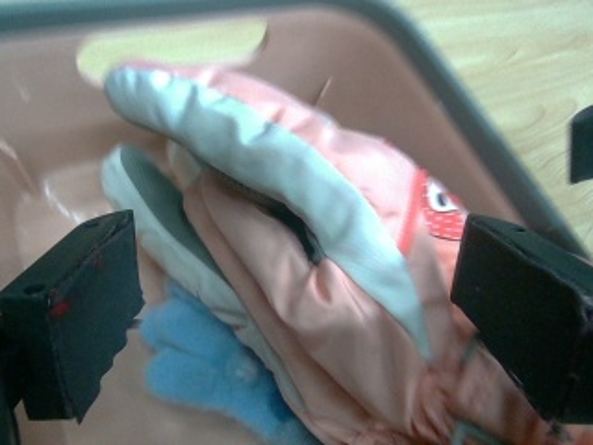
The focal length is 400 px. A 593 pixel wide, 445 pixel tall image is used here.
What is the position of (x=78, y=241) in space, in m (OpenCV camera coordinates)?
(-0.042, 0.004, 0.075)

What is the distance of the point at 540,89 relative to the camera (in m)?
0.34

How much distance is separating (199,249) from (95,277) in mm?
78

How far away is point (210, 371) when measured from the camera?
0.534 feet

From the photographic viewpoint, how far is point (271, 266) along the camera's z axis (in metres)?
0.10

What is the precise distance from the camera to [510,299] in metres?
0.08

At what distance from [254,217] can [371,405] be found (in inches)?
2.37

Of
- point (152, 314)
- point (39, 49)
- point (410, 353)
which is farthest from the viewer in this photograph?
point (152, 314)

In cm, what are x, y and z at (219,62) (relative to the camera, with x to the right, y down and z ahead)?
(-3.7, -7.6, 18.8)

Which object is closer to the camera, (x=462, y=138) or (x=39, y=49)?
(x=39, y=49)

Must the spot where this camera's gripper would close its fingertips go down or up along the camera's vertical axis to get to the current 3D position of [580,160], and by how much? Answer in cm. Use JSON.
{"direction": "up", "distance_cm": 2.8}

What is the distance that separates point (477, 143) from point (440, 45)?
0.598 ft

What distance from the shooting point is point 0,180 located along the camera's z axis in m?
0.16

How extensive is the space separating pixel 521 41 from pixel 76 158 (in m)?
0.36

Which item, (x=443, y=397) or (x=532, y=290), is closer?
(x=532, y=290)

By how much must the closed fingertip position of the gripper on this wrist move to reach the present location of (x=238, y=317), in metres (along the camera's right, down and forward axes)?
(-0.020, 0.027, 0.030)

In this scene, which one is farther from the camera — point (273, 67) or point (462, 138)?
point (273, 67)

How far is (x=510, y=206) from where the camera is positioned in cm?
16.7

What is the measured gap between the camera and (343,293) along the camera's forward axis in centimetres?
9.6

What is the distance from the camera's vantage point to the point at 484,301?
0.09m

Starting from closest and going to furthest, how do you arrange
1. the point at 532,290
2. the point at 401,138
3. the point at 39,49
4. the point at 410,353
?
the point at 532,290 → the point at 410,353 → the point at 39,49 → the point at 401,138

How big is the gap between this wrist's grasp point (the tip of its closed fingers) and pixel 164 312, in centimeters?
8.1

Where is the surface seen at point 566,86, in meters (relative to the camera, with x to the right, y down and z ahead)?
(0.220, -0.112, 0.350)

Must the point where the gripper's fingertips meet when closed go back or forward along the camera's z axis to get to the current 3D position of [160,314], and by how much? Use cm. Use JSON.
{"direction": "forward", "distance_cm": 5.0}

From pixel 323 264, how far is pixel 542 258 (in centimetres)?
4.4

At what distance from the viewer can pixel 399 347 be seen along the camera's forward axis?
3.73 inches

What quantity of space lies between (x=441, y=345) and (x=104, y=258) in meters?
0.07
